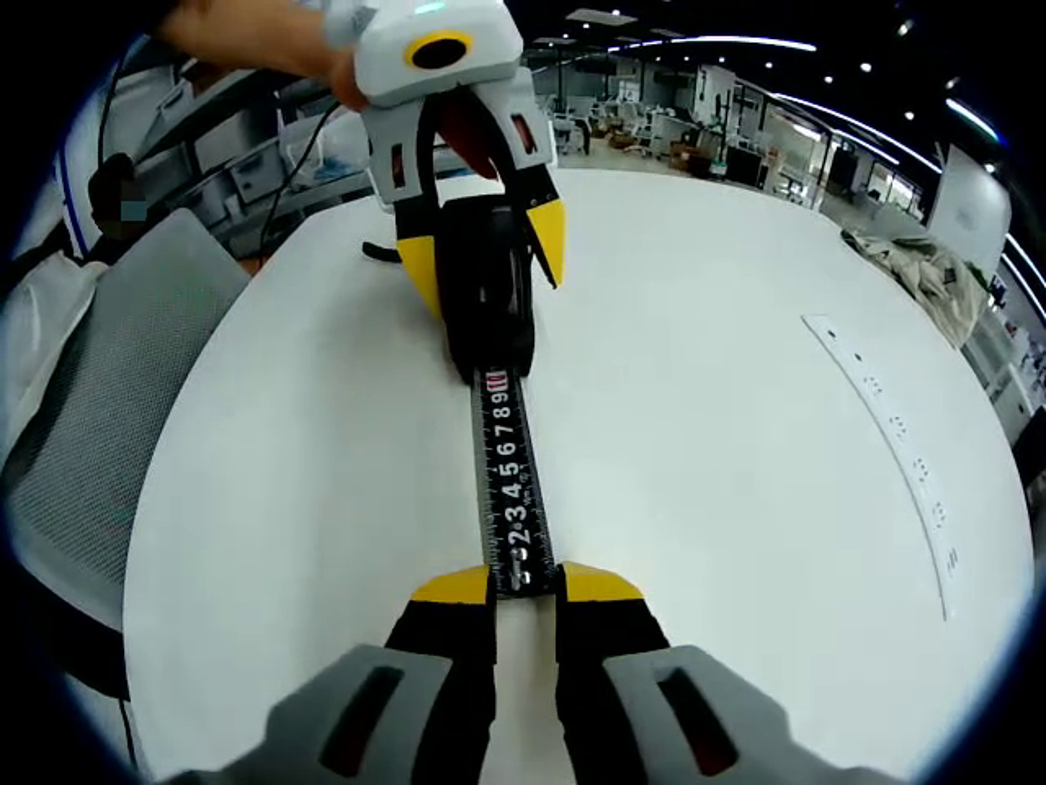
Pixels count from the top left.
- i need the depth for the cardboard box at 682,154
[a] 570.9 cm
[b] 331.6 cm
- [b] 331.6 cm
